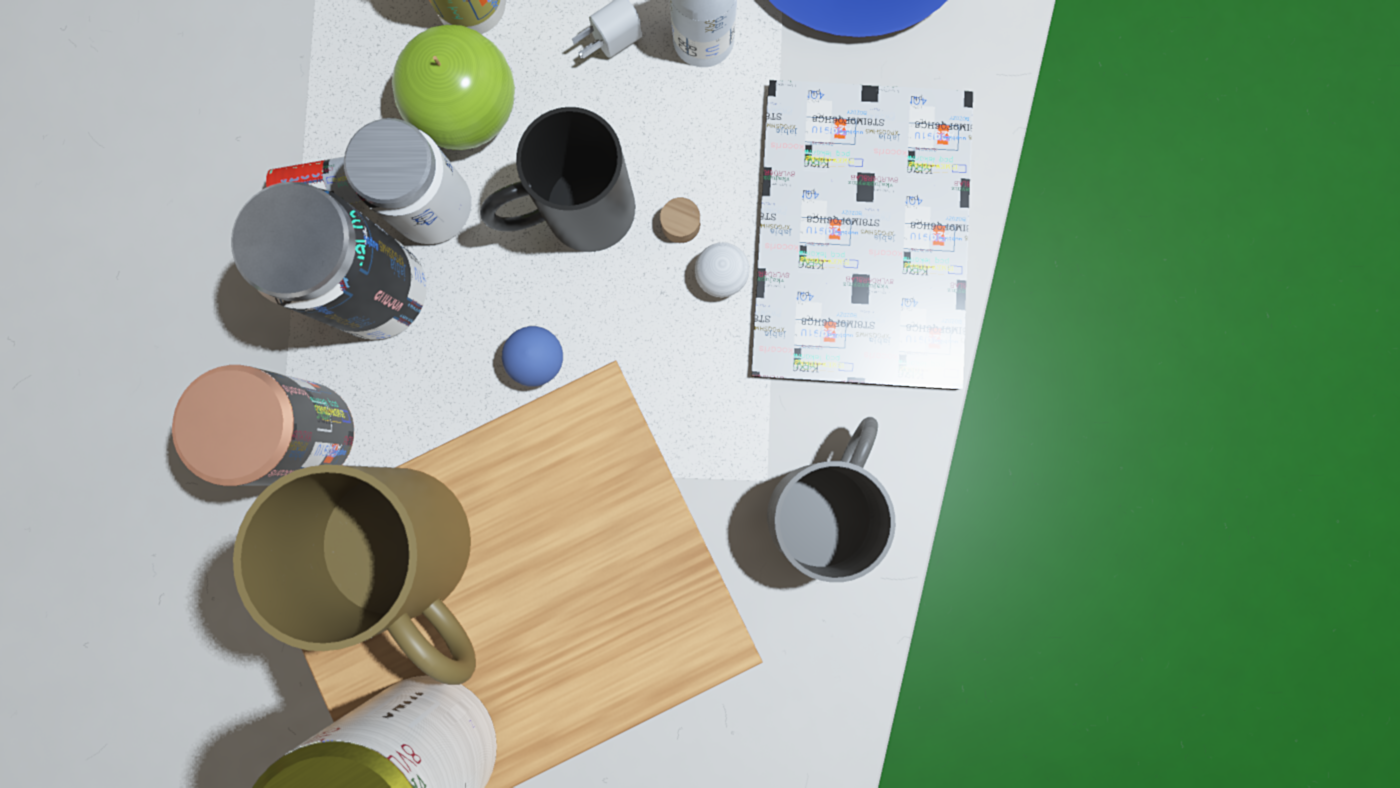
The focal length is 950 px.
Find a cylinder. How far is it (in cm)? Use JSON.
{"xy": [680, 220], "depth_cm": 67.7}
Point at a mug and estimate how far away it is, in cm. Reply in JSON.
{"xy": [569, 175], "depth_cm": 69.8}
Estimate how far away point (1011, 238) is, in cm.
149.3
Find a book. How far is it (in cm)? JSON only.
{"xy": [864, 235], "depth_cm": 68.5}
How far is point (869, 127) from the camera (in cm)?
69.2
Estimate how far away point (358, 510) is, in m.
0.457
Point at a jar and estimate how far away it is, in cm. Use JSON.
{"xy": [327, 261], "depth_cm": 54.5}
